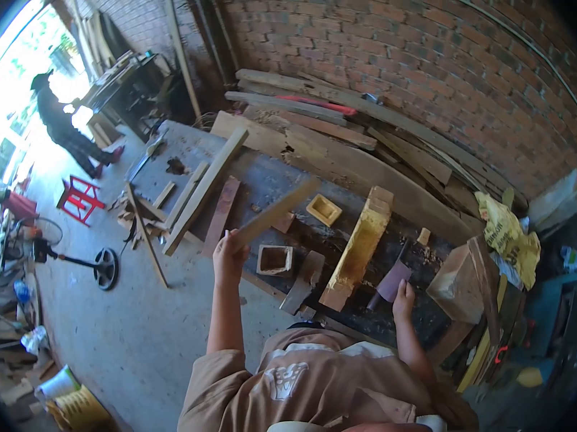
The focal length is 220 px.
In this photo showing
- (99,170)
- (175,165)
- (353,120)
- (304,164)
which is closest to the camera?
(175,165)

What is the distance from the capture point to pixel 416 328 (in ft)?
1.810

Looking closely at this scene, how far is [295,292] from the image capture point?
0.610 meters

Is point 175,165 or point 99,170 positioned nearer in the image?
point 175,165

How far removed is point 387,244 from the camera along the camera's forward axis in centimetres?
65.0

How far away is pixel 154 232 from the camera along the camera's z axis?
1.477 m

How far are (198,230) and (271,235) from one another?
0.885 feet

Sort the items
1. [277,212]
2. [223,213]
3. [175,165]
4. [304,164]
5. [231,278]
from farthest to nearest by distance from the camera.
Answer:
[304,164] → [175,165] → [223,213] → [277,212] → [231,278]

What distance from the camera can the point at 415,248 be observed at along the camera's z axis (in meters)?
0.630

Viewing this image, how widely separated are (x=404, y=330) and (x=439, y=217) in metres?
0.794

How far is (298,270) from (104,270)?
1.836 meters

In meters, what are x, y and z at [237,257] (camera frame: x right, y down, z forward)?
(-0.110, 0.090, 0.469)

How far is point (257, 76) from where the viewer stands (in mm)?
1268

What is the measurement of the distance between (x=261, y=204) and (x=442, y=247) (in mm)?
651

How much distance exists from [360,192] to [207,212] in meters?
0.741

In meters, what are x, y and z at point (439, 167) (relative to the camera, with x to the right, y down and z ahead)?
(0.960, -0.310, 1.142)

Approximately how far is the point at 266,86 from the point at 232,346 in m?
1.486

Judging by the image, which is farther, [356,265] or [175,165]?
[175,165]

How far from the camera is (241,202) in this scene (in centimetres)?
76.4

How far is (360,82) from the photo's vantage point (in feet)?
3.991

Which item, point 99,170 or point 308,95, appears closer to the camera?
point 308,95

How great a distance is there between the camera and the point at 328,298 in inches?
23.39

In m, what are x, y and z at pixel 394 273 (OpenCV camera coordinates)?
(0.291, 0.157, 0.543)
